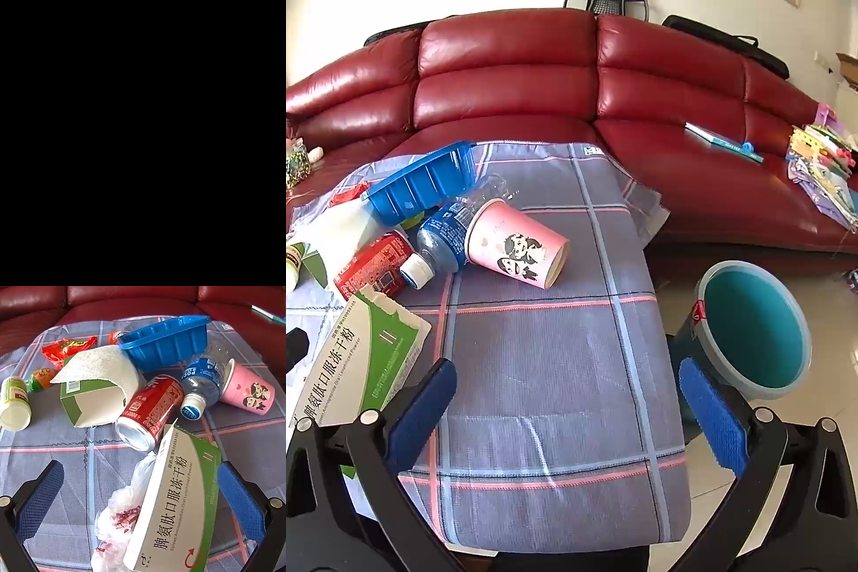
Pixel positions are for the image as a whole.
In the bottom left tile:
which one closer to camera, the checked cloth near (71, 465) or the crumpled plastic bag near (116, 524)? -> The crumpled plastic bag.
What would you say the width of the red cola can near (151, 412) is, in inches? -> Around 1.8in across.
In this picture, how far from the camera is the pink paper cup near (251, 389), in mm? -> It's about 238mm away.
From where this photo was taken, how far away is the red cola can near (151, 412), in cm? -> That's 20.8cm.
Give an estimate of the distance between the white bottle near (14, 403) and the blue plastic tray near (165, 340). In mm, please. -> 232mm or so.
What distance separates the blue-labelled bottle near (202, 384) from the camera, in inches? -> Somewhere near 9.5in.
